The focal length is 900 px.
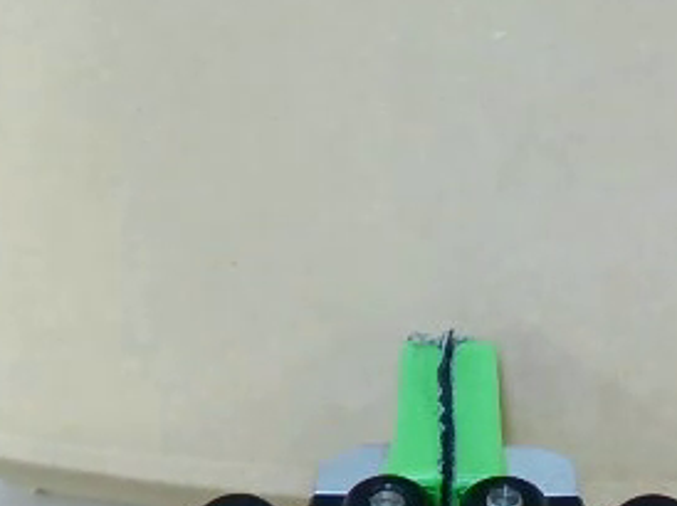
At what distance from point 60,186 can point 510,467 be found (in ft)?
0.37

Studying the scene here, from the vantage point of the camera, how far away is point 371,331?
0.16 meters

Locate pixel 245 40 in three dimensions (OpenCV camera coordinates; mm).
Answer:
(-20, -44, 182)

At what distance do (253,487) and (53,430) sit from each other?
0.04 meters

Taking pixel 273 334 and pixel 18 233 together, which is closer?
pixel 273 334

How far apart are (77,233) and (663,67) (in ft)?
0.39

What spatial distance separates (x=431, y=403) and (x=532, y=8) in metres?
0.08

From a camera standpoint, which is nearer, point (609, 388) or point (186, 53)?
point (609, 388)

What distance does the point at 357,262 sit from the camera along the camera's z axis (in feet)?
0.53

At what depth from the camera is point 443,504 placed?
112mm

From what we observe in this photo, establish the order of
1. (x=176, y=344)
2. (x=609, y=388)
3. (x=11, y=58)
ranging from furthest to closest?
1. (x=11, y=58)
2. (x=176, y=344)
3. (x=609, y=388)

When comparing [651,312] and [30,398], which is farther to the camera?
[30,398]

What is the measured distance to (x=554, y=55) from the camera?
16.5 cm

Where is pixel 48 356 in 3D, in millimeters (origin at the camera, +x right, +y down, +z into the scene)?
(-58, 22, 173)

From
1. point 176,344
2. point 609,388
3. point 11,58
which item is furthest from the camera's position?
point 11,58

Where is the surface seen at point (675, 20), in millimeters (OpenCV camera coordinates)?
(65, -44, 161)

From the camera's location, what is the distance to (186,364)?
165 mm

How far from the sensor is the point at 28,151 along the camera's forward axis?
18.8 centimetres

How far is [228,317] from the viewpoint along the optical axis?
16.6 cm

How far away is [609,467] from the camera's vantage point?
0.466 ft

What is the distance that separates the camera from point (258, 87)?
178 mm

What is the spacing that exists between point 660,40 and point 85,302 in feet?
0.40

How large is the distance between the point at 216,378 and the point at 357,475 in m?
0.05
